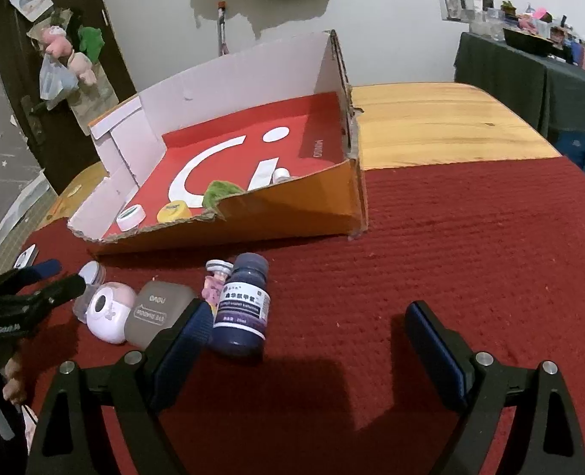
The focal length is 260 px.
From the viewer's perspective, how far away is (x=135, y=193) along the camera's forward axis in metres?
0.29

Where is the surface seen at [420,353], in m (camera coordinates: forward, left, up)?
(0.088, -0.050, -0.046)

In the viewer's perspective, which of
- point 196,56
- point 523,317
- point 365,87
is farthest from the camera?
point 196,56

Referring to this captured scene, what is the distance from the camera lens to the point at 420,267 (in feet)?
0.45

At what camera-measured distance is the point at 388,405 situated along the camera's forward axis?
9.4 cm

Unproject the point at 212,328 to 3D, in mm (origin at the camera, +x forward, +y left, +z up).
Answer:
(116, 38, -43)

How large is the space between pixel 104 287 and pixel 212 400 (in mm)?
119

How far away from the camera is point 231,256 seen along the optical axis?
0.18 m

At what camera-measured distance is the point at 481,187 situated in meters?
0.16

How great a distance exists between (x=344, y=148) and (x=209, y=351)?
198 mm

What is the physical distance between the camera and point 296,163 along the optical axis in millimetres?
231

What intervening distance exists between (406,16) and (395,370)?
133.6 cm

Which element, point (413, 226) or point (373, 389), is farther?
point (413, 226)

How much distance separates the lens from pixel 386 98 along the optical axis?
32.4 centimetres

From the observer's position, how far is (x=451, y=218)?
15.2 centimetres

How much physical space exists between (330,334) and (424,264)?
0.07m

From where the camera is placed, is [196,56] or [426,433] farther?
[196,56]

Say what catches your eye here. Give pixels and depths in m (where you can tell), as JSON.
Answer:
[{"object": "cluttered dark table", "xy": [565, 70]}, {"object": "dark blue bottle", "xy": [243, 304], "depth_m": 0.122}, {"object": "small pink figurine", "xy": [215, 283], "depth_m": 0.148}]
